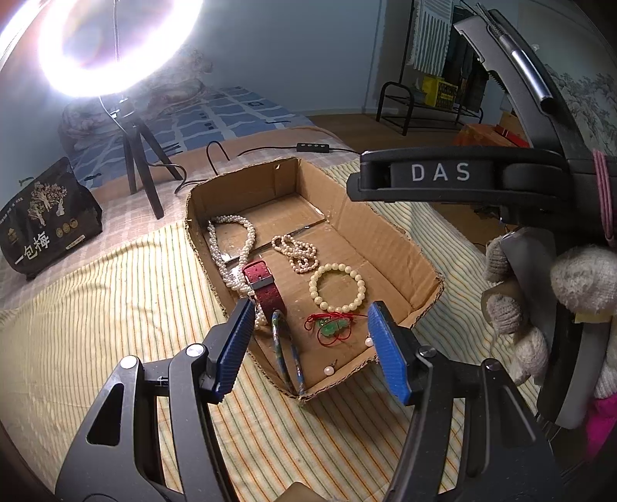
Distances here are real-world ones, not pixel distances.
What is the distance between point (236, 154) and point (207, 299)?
344 mm

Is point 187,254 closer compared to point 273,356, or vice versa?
point 273,356

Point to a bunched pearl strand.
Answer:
[297,251]

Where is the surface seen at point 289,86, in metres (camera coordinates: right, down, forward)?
(-0.146, -1.160, 1.476)

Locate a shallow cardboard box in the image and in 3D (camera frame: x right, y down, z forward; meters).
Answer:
(389, 247), at (0.086, 0.004, 0.245)

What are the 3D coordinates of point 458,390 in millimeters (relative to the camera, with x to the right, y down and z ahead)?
(51, 50, 57)

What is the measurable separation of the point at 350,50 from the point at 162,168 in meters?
1.819

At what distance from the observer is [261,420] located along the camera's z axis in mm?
156

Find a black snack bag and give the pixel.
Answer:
[46, 228]

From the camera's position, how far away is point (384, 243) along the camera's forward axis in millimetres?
250

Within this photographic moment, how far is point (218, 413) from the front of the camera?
0.155m

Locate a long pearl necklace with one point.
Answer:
(227,251)

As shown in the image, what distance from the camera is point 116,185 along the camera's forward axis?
1.262ft

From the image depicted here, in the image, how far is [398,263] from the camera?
0.240m

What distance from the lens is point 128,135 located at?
257 millimetres

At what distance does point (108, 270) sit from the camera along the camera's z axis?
0.783ft

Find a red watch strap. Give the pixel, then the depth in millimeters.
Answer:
(264,287), 183 millimeters

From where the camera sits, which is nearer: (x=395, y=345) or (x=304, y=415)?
(x=395, y=345)

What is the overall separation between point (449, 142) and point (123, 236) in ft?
7.234

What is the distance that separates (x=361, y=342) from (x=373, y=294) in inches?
2.21

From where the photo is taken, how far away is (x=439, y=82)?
143.5cm

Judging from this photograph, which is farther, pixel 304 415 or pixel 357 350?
pixel 357 350

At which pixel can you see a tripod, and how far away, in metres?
(142, 165), 0.290 metres
